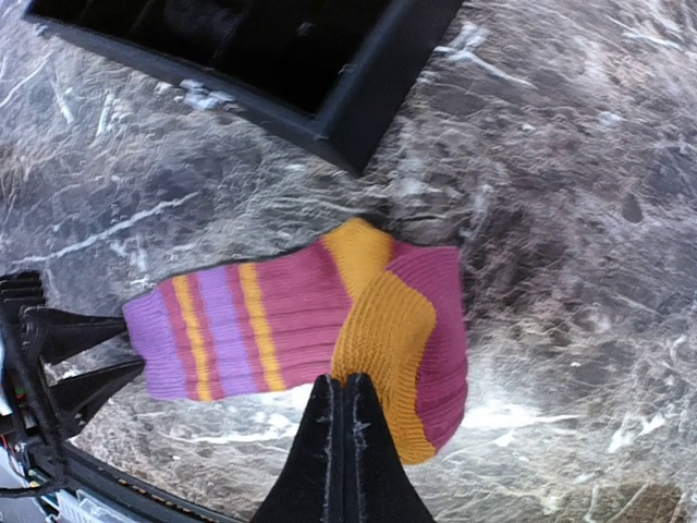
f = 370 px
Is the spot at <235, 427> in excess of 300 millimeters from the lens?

nope

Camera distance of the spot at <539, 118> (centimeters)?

Its depth is about 18.1 centimeters.

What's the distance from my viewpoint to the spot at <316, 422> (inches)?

About 2.4 inches from the camera.

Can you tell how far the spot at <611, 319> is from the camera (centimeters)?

The camera is 17.1 centimeters from the spot at <611, 319>.

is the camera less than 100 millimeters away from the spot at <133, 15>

nope

